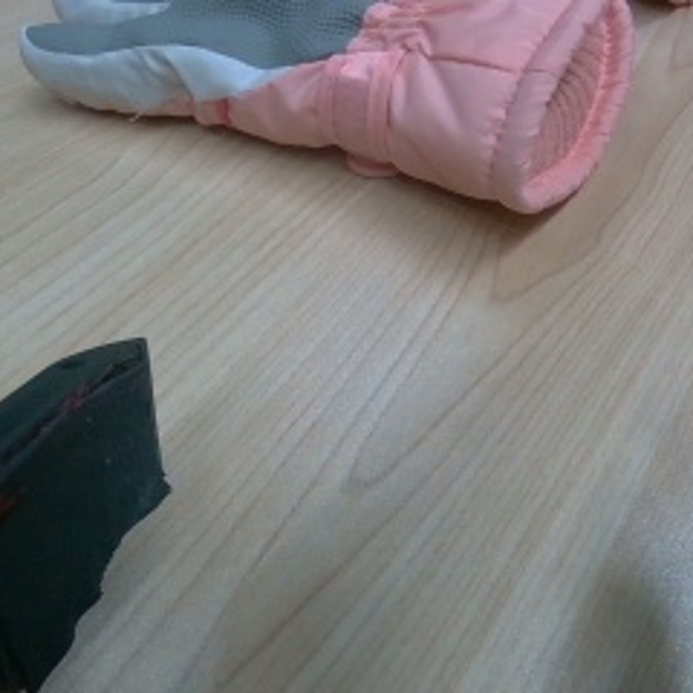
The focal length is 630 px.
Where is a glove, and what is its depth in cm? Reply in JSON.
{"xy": [463, 93], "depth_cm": 15.1}
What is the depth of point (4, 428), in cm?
6.4
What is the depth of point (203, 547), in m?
0.119
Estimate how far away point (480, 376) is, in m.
0.141
